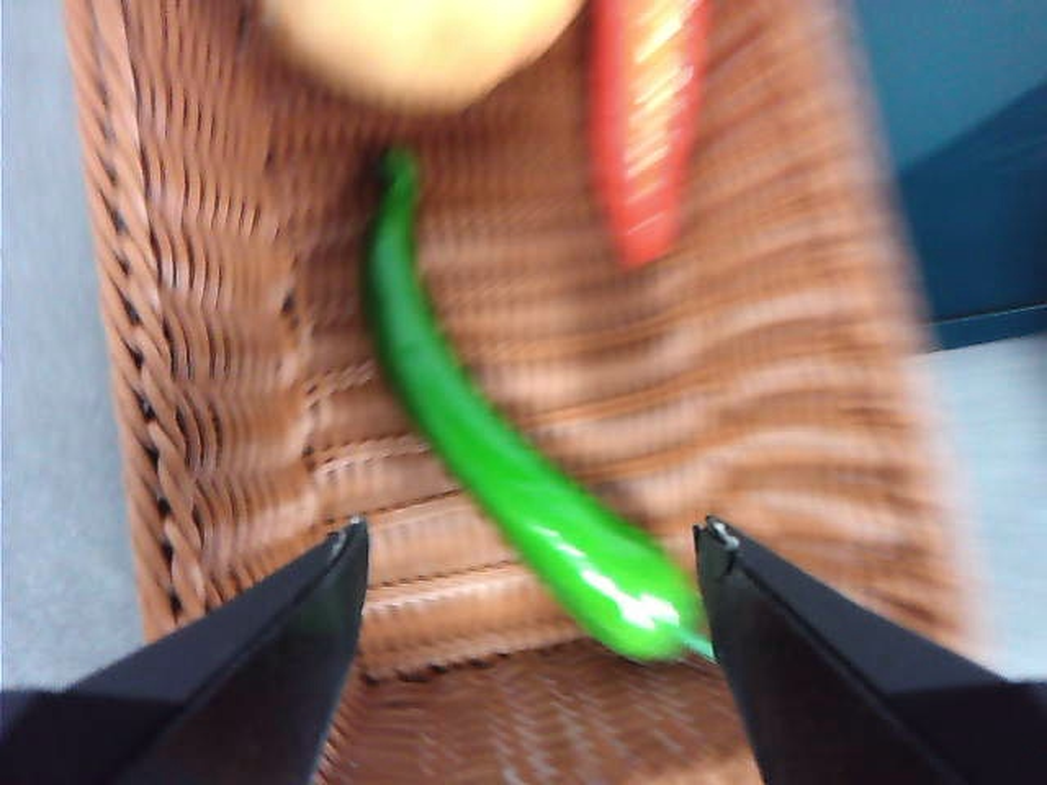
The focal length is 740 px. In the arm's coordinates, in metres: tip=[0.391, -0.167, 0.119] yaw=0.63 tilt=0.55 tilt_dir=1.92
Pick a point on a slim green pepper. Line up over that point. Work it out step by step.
Slim green pepper: pixel (499, 460)
Spot straight below the gripper: (493, 534)
Offset right in the picture ≈ 0.002 m
Offset up in the picture ≈ 0.020 m
Picture right, in the arm's axes = (cos(yaw), sin(yaw)) = (cos(0.63), sin(0.63)) = (0.808, 0.589)
Picture up, in the arm's axes = (-sin(yaw), cos(yaw)) = (-0.589, 0.808)
Move = offset right × picture right + offset up × picture up = 0.002 × (0.808, 0.589) + 0.020 × (-0.589, 0.808) = (-0.010, 0.017) m
New position = tip + move = (0.391, -0.167) + (-0.010, 0.017) = (0.381, -0.150) m
Distance to move = √((-0.010)² + 0.017²) = 0.01972 m
Already lined up (within 0.02 m)? 0.01972 < 0.02, so yes
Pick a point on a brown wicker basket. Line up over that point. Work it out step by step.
Brown wicker basket: pixel (198, 327)
Spot straight below the gripper: (493, 534)
Offset right in the picture ≈ -0.072 m
Offset up in the picture ≈ 0.050 m
Picture right, in the arm's axes = (cos(yaw), sin(yaw)) = (cos(0.63), sin(0.63)) = (0.808, 0.589)
Picture up, in the arm's axes = (-sin(yaw), cos(yaw)) = (-0.589, 0.808)
Move = offset right × picture right + offset up × picture up = -0.072 × (0.808, 0.589) + 0.050 × (-0.589, 0.808) = (-0.088, -0.002) m
New position = tip + move = (0.391, -0.167) + (-0.088, -0.002) = (0.303, -0.169) m
Distance to move = √((-0.088)² + (-0.002)²) = 0.088 m
Already lined up (within 0.02 m)? 0.088 ≥ 0.02, so no
